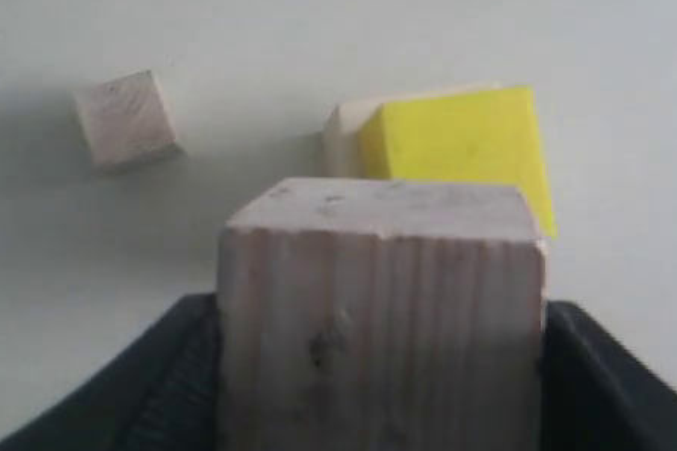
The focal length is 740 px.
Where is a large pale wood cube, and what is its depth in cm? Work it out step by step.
Location: (383, 301)
Edges: (223, 359), (536, 370)
Span in pixels = sqrt((536 - 223)**2 + (370 - 359)**2) = 313 px
Actual span ~ 4.4 cm
Distance = focal length * actual span / span in pixels = 740 * 4.4 / 313 = 10.4 cm
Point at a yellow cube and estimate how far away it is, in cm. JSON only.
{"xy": [474, 135], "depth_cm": 27.8}
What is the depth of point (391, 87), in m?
0.42
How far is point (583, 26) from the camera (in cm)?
44.1
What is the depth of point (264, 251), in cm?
10.4
